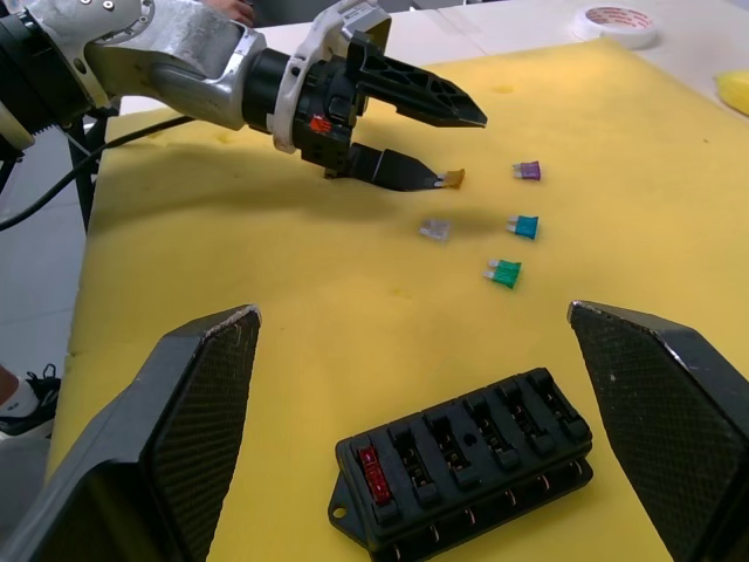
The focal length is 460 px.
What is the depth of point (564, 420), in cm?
17.4
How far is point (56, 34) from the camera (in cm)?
24.8
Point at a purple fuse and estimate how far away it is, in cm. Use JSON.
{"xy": [527, 170], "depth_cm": 33.2}
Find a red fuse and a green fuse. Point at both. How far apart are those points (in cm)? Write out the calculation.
Red fuse: at (372, 471), depth ≈ 16.1 cm
Green fuse: at (506, 272), depth ≈ 26.2 cm
Gap in the image plane ≈ 10.3 cm
Depth gap = 26.2 - 16.1 = 10.1 cm
Total distance = sqrt(gap in the image plane^2 + depth gap^2) = sqrt(10.3^2 + 10.1^2) = 14.4 cm
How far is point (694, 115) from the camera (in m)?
0.397
